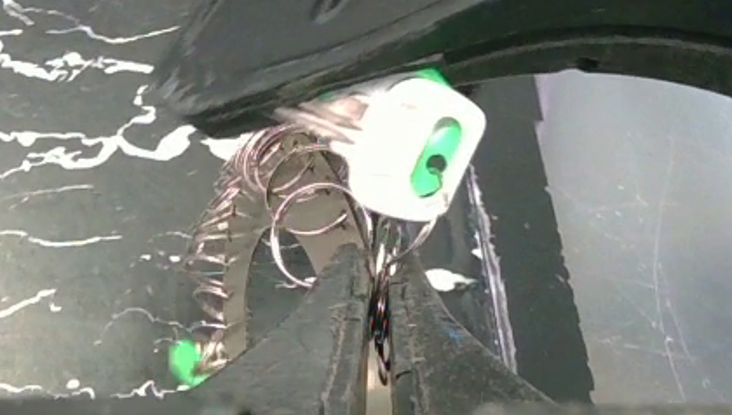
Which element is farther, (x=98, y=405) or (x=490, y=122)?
(x=490, y=122)

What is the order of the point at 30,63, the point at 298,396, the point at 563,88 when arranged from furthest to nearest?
the point at 563,88
the point at 30,63
the point at 298,396

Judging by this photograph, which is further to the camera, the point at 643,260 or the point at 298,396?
the point at 643,260

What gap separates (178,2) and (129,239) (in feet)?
0.50

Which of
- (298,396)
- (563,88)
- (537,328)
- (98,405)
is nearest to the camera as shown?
(98,405)

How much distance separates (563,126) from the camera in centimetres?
50.8

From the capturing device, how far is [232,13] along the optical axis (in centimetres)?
14.1

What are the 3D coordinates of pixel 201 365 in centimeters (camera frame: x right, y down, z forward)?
(-7.5, 7.1, 34.8)

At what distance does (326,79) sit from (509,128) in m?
0.37

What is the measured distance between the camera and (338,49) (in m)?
0.13

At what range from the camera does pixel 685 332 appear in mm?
468

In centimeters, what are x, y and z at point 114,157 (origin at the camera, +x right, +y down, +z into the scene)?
(-12.6, -2.5, 38.1)

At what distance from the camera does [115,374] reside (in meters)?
0.34

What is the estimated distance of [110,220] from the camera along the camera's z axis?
0.37 metres

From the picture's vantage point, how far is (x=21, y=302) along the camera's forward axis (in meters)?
0.34

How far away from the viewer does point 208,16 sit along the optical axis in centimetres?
14.2

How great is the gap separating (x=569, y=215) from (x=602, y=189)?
0.04 metres

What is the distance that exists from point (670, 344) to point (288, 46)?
0.40 m

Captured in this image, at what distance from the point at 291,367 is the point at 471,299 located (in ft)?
1.13

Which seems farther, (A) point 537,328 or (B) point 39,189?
(A) point 537,328

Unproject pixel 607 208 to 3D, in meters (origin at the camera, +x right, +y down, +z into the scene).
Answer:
(0.158, 0.000, 0.490)

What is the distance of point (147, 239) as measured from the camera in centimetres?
37.0

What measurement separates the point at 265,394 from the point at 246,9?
0.276ft
